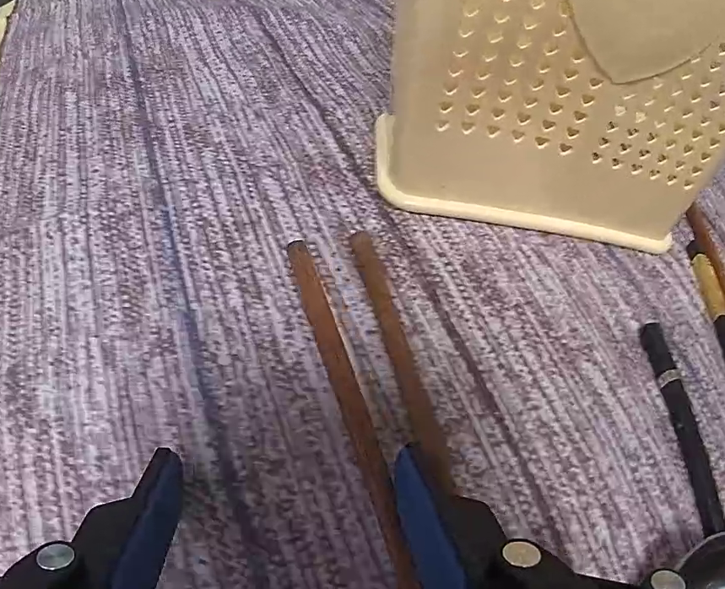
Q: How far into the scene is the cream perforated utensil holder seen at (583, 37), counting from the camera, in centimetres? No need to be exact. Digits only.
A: 13
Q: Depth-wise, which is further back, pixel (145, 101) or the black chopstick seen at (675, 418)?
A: pixel (145, 101)
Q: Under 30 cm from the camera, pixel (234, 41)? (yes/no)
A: Yes
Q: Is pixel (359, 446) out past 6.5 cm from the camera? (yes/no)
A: Yes
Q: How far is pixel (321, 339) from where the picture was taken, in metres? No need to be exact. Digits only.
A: 0.15
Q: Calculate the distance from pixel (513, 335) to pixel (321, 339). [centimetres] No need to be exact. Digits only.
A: 6
